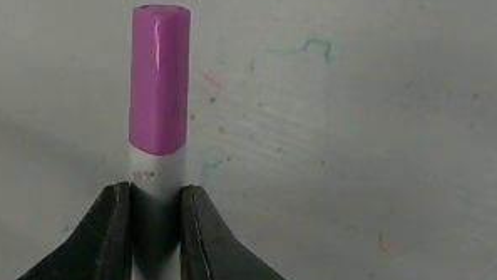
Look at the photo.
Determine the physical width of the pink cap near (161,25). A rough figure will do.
approx. 0.01 meters
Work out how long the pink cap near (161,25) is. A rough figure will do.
approx. 0.03 meters
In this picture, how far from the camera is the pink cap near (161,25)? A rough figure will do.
approx. 0.13 meters
